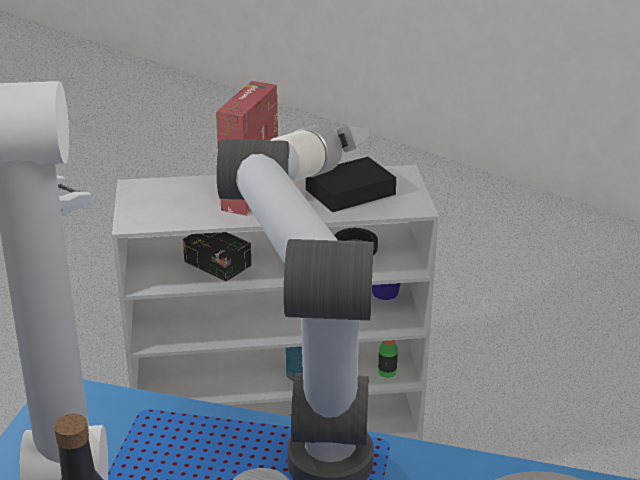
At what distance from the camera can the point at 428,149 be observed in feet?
13.72

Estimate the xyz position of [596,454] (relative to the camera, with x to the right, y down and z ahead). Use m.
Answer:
(0.714, 0.554, 2.686)

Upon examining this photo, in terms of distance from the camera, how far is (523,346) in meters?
3.08

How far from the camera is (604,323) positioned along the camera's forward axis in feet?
10.44

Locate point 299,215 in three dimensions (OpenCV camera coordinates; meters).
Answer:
(-0.024, -0.029, 1.211)

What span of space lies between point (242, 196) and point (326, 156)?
0.18 metres

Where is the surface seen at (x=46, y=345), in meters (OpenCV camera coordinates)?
(-0.268, 0.104, 1.020)

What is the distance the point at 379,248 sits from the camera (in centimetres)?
236.4

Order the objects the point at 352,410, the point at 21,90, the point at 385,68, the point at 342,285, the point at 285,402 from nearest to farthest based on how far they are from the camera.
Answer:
the point at 21,90 < the point at 342,285 < the point at 352,410 < the point at 285,402 < the point at 385,68

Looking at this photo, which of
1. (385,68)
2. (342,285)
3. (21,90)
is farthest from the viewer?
(385,68)

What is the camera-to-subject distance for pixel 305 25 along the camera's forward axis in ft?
14.18

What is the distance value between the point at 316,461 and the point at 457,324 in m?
1.92

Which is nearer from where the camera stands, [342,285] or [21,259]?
[21,259]

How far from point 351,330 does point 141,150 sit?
316.2 cm

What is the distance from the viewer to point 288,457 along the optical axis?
1317 mm

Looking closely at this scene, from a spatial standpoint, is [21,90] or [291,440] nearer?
[21,90]

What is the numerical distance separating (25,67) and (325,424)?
4.08 metres

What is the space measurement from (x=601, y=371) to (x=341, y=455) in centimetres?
185.6

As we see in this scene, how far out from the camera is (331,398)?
4.030 ft

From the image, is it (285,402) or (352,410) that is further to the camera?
(285,402)

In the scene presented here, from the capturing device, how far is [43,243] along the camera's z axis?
3.197 feet

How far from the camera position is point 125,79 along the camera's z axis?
482.6cm

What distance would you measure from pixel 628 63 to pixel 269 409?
1.79 m
